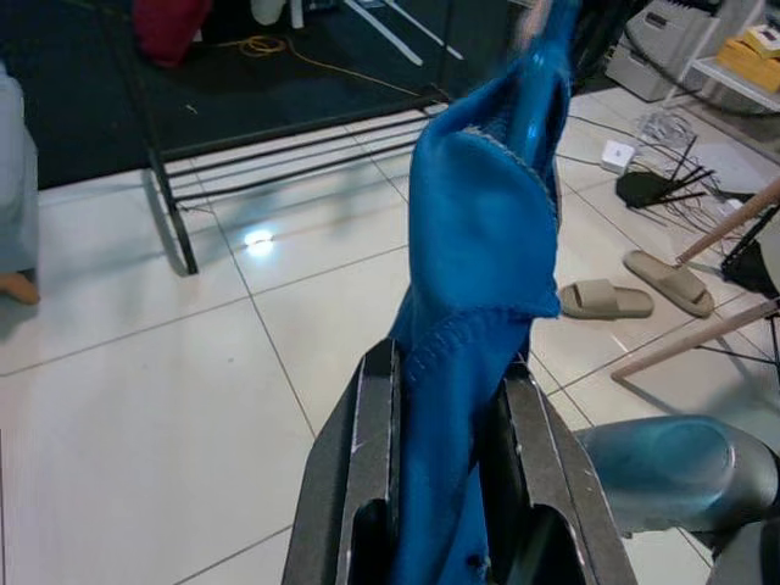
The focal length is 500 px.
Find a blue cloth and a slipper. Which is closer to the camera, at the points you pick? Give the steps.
Blue cloth: pixel (483, 238), depth ≈ 9.0 cm
Slipper: pixel (675, 283), depth ≈ 131.0 cm
Depths: 9.0 < 131.0
Closer: blue cloth
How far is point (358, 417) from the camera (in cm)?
7.2
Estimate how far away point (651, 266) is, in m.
1.344
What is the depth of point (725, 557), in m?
0.330
